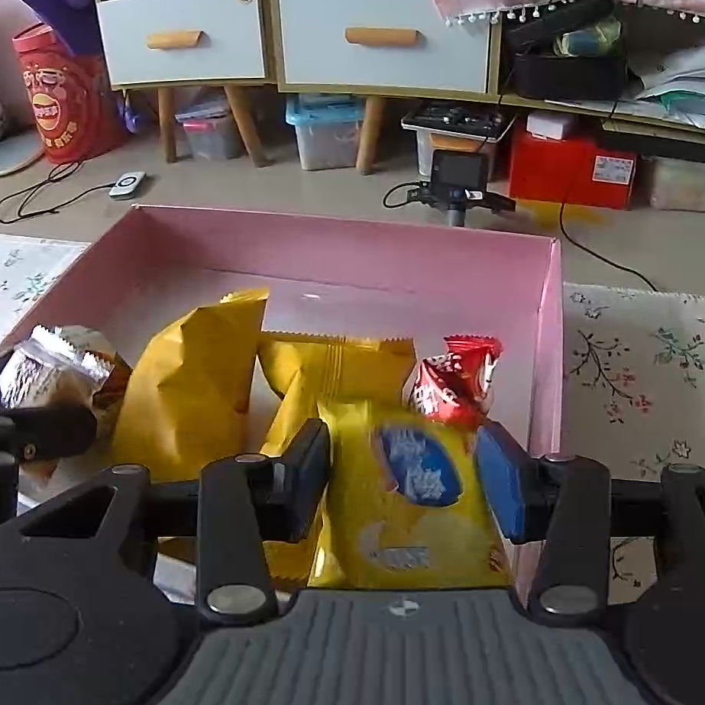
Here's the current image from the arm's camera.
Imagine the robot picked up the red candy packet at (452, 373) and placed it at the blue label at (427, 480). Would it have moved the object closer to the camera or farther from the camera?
Closer
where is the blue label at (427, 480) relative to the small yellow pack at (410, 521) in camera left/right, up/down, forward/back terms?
Right 0.1 inches, up 0.3 inches, forward 0.2 inches
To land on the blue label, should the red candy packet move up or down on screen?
Down
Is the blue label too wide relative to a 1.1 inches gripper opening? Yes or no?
No
